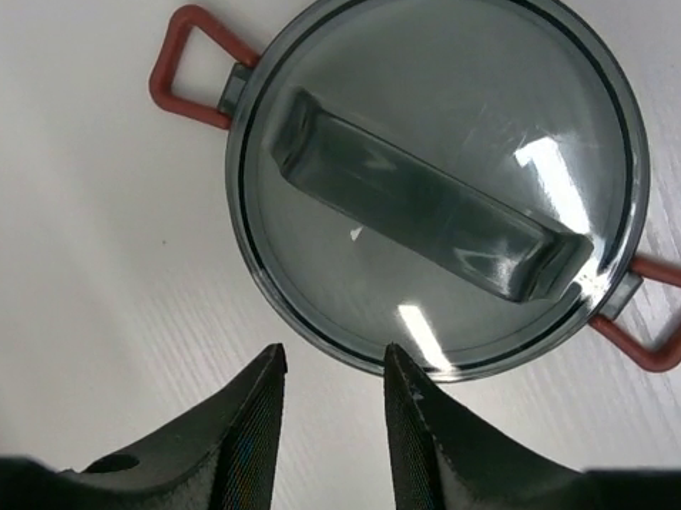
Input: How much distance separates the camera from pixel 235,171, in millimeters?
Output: 212mm.
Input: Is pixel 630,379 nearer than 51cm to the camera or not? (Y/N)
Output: Y.
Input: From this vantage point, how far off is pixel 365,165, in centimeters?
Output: 16.2cm.
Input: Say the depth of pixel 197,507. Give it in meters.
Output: 0.060m.
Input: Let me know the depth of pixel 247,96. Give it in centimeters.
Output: 20.5cm.
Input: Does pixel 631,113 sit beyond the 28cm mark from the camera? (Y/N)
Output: N.
